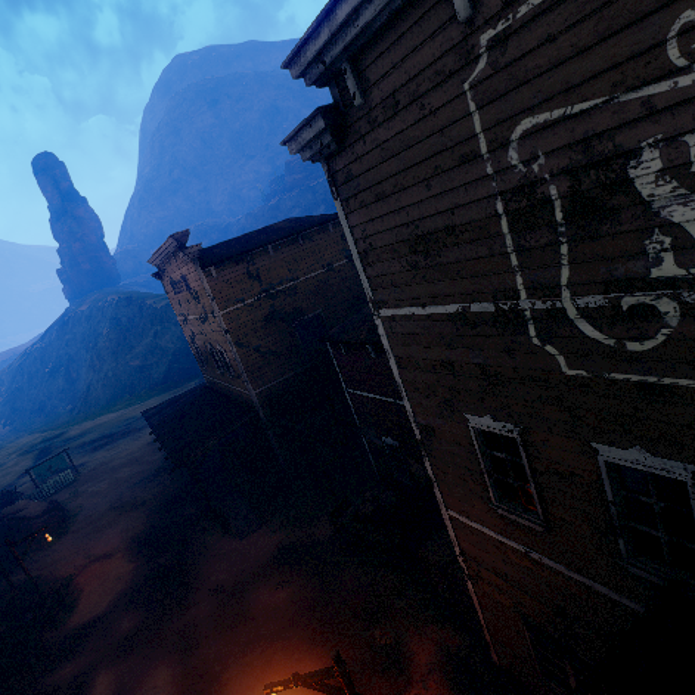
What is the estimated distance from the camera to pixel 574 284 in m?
4.85

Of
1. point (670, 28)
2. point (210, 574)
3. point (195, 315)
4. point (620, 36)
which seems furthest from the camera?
point (195, 315)

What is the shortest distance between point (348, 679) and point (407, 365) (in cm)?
606

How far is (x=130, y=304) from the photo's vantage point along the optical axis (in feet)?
226

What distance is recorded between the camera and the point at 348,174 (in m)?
7.12

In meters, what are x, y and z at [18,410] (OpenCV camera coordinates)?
(-52.23, 10.11, 71.32)

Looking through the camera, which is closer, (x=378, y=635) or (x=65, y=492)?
(x=378, y=635)

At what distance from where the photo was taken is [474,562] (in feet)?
29.2

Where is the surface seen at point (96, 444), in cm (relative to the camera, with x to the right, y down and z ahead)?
(-2412, 937, 4354)

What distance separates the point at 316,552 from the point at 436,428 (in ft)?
37.3

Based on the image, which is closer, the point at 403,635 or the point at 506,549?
the point at 506,549

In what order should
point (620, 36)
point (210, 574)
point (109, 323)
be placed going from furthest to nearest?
1. point (109, 323)
2. point (210, 574)
3. point (620, 36)

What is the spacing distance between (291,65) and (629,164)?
4.70 meters

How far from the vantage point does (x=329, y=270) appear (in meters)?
23.6

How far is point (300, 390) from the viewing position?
2304 centimetres

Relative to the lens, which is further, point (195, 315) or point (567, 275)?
point (195, 315)

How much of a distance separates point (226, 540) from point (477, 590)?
541 inches

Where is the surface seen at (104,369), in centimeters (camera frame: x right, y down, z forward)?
(-3411, 316, 6376)

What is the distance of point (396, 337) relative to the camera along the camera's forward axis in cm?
790

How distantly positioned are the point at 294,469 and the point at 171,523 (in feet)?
22.5

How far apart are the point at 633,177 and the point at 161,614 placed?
19.2 m

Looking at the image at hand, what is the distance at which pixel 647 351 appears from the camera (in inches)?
179

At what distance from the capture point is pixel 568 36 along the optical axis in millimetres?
4000
